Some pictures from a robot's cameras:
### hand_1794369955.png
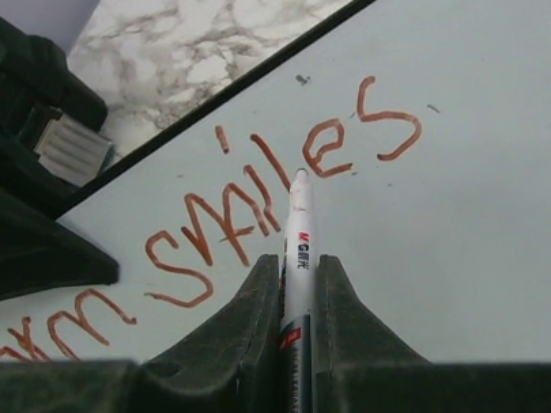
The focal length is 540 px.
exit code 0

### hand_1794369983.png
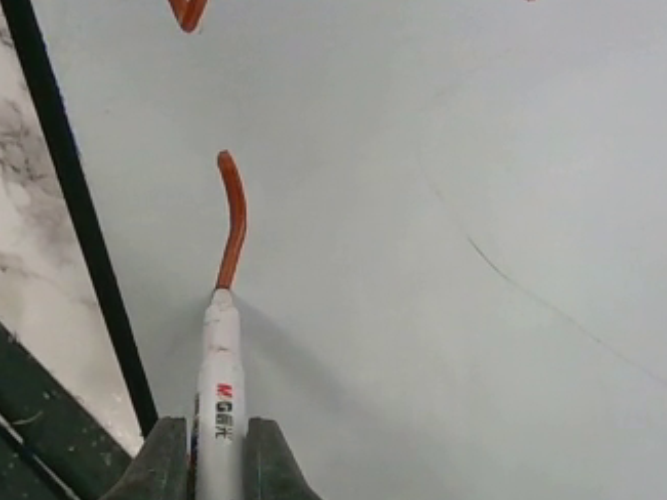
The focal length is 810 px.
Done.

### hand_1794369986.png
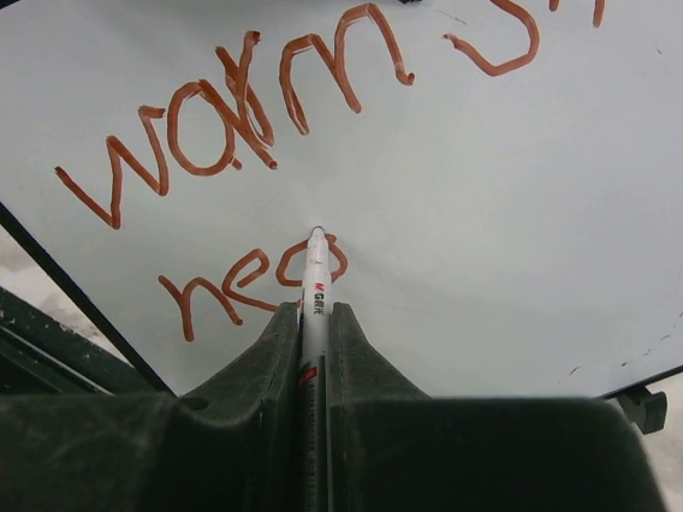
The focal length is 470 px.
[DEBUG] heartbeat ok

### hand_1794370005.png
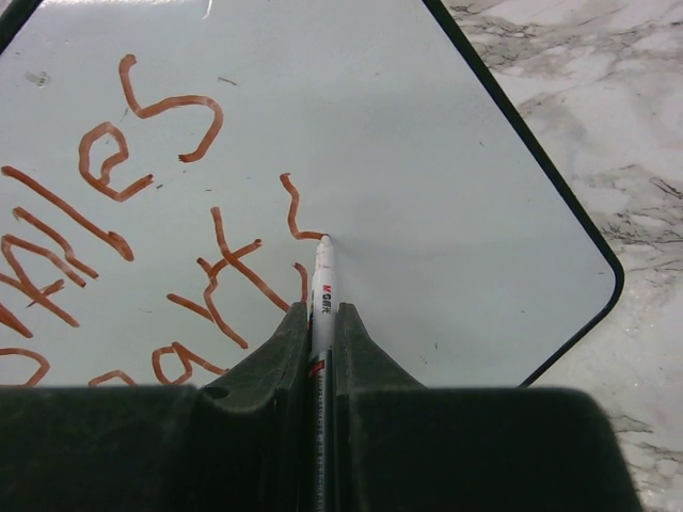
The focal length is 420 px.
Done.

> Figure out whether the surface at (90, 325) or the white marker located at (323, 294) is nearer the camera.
white marker located at (323, 294)
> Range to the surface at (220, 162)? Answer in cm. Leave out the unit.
15.9
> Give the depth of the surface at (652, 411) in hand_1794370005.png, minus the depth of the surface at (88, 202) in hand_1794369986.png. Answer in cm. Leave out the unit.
9.5
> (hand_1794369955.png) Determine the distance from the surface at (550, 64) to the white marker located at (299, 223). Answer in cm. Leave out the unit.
15.1
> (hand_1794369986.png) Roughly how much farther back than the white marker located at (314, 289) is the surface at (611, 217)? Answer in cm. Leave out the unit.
4.7
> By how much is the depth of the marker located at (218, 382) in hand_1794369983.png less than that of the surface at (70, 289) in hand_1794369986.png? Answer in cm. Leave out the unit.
2.7
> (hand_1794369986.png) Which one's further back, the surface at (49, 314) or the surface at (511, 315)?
surface at (49, 314)
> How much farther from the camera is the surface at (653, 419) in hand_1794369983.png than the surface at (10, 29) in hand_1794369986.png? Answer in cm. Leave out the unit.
7.3
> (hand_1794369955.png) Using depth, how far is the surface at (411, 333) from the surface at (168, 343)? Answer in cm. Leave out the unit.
12.9
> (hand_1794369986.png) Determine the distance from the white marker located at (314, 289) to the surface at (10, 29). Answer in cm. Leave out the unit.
11.0
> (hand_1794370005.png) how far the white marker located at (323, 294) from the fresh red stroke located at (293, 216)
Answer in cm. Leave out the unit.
4.4
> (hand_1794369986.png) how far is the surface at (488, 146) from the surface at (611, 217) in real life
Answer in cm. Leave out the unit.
7.0
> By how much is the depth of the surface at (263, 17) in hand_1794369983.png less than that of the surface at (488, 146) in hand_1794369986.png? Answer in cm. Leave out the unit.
2.4
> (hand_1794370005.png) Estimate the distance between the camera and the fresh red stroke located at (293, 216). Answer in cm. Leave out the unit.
17.5
